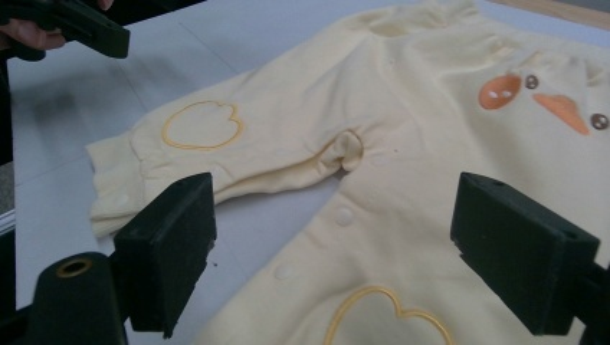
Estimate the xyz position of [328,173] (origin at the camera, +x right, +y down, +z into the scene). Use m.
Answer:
(0.015, 0.001, 0.199)

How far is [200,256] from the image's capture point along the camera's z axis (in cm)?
8.5

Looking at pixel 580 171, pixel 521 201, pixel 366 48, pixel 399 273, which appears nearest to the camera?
pixel 521 201

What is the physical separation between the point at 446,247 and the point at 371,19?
24.7cm

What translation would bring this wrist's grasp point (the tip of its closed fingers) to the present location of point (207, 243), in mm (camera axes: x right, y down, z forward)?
(-36, 14, -23)

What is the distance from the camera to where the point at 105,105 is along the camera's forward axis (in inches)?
11.58

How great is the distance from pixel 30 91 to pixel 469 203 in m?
0.417

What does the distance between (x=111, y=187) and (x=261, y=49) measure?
0.214 m

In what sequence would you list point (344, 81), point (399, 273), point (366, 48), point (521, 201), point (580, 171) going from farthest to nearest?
point (366, 48), point (344, 81), point (580, 171), point (399, 273), point (521, 201)

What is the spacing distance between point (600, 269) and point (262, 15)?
0.419 metres

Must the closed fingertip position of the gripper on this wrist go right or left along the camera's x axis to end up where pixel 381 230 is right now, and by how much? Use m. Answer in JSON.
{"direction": "right", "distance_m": 0.031}

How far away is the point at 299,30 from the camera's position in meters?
0.362

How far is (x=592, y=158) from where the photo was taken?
0.586 ft

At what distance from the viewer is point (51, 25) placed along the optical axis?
0.689 ft

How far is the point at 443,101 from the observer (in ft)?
0.763

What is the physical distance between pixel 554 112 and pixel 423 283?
0.468ft

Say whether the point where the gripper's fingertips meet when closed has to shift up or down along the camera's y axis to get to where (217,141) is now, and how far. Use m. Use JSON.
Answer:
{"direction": "up", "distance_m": 0.028}

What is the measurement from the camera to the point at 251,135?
8.62 inches

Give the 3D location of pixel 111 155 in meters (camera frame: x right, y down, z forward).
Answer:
(-0.136, -0.011, 0.218)

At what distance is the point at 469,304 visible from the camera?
0.143 m

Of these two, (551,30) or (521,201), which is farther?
(551,30)

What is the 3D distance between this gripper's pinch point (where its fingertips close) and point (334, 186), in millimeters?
89

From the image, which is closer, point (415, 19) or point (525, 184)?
point (525, 184)

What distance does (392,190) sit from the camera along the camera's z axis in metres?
0.171

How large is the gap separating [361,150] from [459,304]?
96mm

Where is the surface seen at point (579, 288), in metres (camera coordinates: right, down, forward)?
(0.056, 0.024, 0.063)

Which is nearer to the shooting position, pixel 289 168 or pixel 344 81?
pixel 289 168
